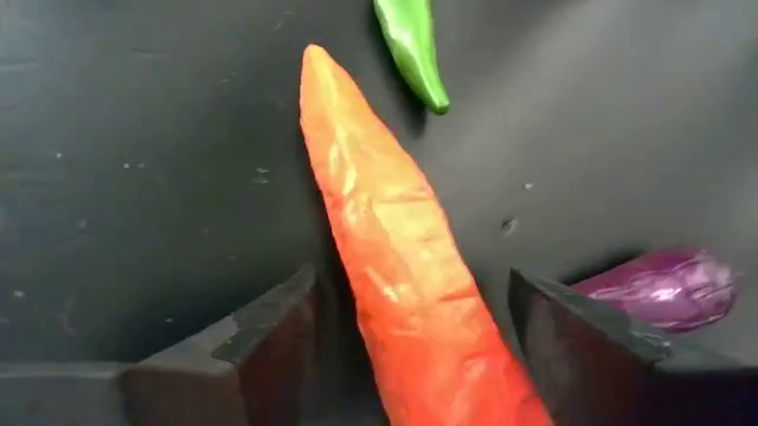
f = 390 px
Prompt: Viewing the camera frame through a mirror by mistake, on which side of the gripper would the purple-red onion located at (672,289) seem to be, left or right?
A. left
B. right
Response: A

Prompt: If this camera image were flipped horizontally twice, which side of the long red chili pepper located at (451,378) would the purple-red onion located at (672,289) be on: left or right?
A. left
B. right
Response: B

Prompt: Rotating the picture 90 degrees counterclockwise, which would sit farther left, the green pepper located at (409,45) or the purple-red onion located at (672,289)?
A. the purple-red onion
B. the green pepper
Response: B

